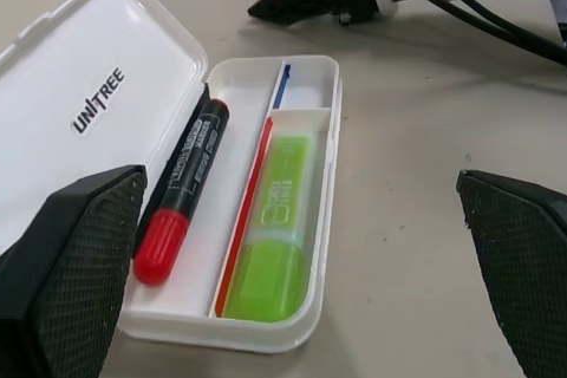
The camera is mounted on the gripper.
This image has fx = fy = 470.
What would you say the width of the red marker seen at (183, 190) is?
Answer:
0.016 metres
